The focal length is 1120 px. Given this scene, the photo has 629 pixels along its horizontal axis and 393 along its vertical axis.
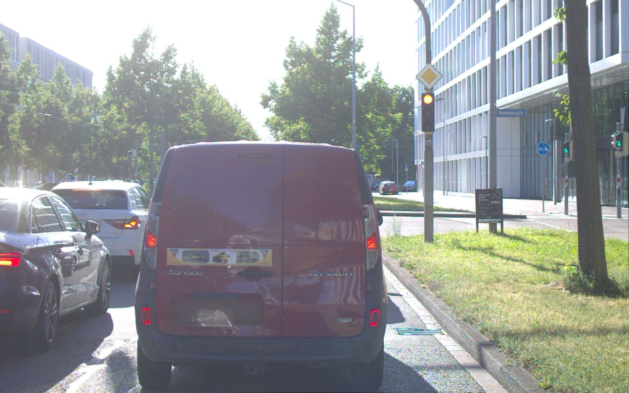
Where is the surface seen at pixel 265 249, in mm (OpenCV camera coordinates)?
(-312, 376, 7460)

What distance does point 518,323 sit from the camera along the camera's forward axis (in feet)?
35.2

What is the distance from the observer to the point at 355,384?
26.5 feet

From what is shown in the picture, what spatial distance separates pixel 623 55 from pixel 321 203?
4698cm

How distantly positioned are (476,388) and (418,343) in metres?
2.49

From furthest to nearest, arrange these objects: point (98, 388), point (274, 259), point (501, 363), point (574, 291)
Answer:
1. point (574, 291)
2. point (501, 363)
3. point (98, 388)
4. point (274, 259)

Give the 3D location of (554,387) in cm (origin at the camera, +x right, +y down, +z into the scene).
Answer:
(166, 133, 769)

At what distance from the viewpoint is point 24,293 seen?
9013 millimetres

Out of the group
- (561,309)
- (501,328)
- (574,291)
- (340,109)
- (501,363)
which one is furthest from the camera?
(340,109)

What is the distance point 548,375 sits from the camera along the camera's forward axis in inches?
321

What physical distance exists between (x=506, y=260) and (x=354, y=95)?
4788cm

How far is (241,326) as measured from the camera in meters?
7.47

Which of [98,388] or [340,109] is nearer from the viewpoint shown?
[98,388]

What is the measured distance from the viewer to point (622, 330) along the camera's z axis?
1033cm

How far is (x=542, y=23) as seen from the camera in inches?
2653

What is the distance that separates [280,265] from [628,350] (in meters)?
3.37

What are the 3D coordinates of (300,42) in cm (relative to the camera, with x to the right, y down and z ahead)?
(-76, -922, 6928)

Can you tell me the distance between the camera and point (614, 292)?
13449 millimetres

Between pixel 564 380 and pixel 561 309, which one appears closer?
pixel 564 380

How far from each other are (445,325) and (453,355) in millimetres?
2075

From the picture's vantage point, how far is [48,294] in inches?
369

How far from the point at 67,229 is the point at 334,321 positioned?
4.07m

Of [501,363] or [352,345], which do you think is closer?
[352,345]
